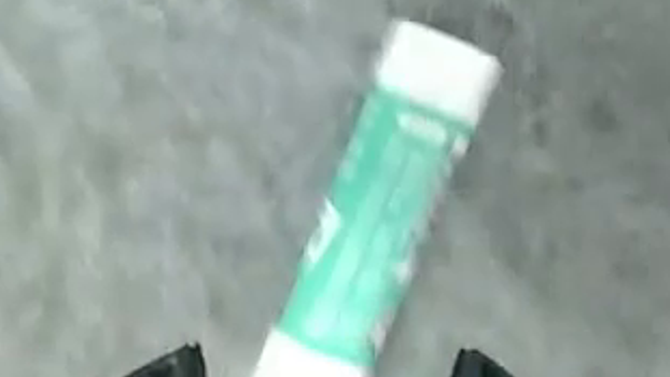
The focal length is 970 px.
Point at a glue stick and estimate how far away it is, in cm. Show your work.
Position in the image: (369, 240)
Edges: (315, 230), (412, 272)
Span in the image = √((412 - 315)² + (272 - 230)²) = 106 px
Physical span ≈ 2.1 cm
Distance = focal length · physical span / span in the image = 970 · 2.1 / 106 = 19.2 cm
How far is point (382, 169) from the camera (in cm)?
19.0
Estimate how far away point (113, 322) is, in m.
0.194
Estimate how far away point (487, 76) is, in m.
0.187
